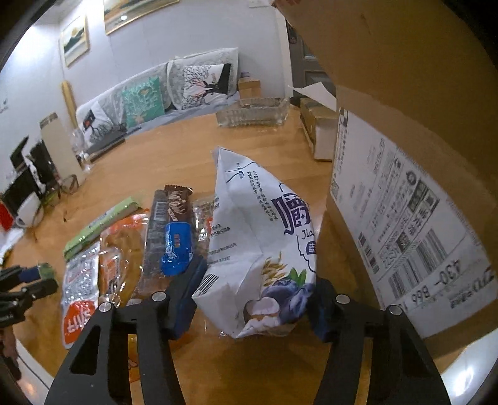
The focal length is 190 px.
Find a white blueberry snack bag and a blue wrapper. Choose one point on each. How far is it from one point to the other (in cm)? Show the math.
White blueberry snack bag: at (258, 243), depth ≈ 9.5 cm
Blue wrapper: at (176, 246), depth ≈ 13.7 cm
Gap in the image plane ≈ 6.1 cm
Depth gap = 13.7 - 9.5 = 4.2 cm
Distance = √(gap in the image plane² + depth gap²) = √(6.1² + 4.2²) = 7.4 cm
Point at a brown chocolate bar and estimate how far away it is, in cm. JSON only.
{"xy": [177, 199], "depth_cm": 18.1}
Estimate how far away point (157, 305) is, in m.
0.068
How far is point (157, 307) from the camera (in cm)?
6.6
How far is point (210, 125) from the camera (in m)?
0.449
